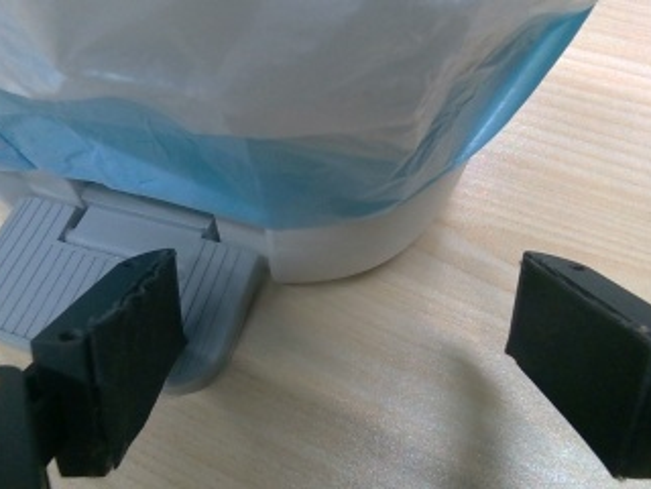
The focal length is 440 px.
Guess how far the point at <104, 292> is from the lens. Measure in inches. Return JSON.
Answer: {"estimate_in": 2.8}
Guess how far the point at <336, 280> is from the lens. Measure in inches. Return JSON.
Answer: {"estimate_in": 5.0}
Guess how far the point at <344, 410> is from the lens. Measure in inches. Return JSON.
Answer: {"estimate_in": 4.2}
